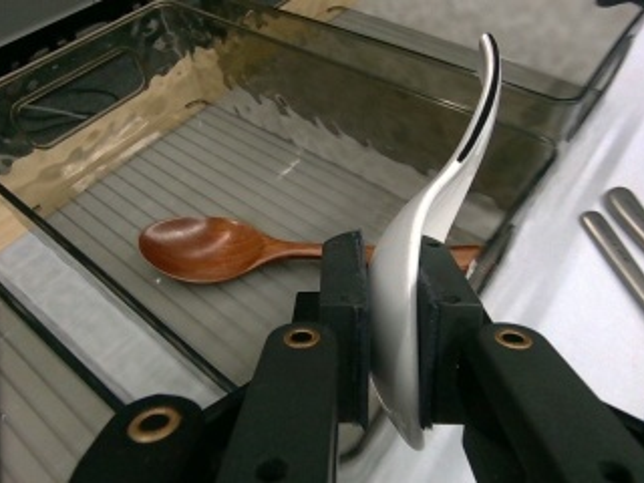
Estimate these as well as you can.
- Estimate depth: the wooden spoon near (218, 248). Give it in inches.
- around 9.1 inches
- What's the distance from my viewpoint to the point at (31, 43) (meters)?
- around 1.407 meters
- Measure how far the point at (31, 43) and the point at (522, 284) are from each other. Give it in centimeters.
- around 168.9 centimeters
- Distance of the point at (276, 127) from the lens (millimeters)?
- around 300 millimeters
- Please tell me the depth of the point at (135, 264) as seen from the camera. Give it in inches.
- around 9.9 inches
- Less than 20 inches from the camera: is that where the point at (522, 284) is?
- yes
